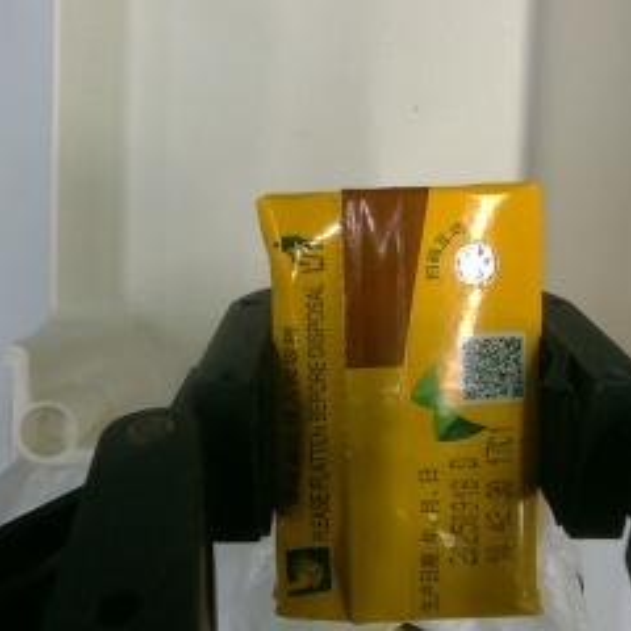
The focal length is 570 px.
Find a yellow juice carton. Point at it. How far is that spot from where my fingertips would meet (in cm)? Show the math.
Where the fingertips would meet: pixel (409, 348), depth ≈ 11.2 cm
Yellow juice carton: pixel (408, 261), depth ≈ 8.1 cm
Ahead = object depth − fingertip depth = 8.1 − 11.2 = -3.1 cm
Right of the fingertips ≈ -0.3 cm
Down from the fingertips ≈ -1.4 cm
Distance = √(ahead² + right² + down²) = √((-3.1)² + (-0.3)² + (-1.4)²) = 3.4 cm
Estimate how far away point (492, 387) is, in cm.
8.3
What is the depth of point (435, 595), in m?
0.09
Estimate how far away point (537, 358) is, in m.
0.08
